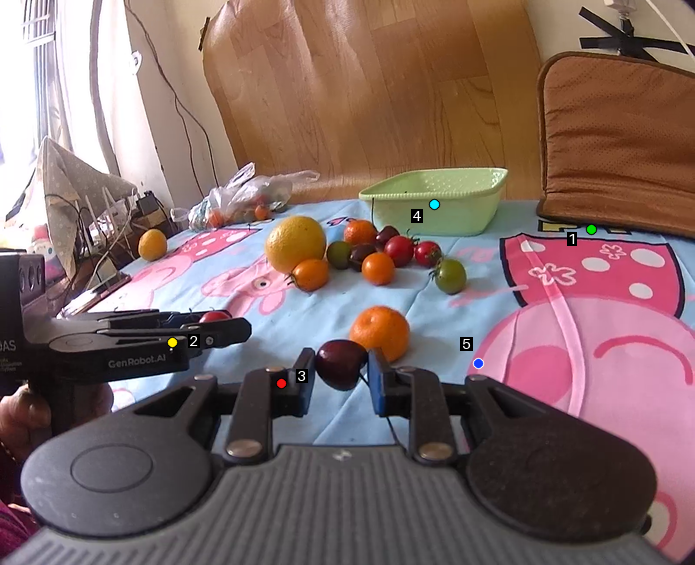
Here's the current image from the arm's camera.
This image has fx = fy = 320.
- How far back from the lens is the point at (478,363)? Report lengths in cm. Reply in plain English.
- Somewhere near 17.7 cm.
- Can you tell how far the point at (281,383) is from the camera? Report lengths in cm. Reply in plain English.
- 10.1 cm from the camera.
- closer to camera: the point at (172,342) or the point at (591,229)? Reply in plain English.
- Going with the point at (172,342).
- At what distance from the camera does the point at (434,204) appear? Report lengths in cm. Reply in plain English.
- It's roughly 33.2 cm from the lens.
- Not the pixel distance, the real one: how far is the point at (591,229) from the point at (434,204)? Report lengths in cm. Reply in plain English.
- 19.2 cm or so.
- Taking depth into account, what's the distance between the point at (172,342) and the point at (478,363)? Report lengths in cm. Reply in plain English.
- About 17.7 cm, straight-line.
